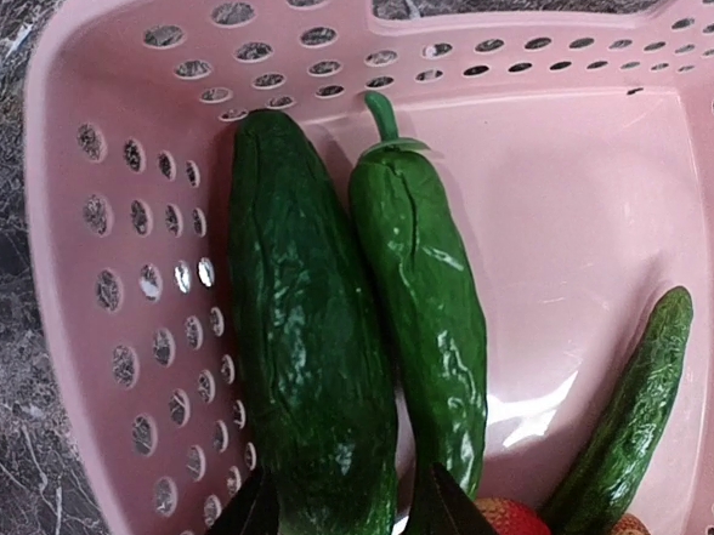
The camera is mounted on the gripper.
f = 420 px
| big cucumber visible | 1 |
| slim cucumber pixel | (629, 421) |
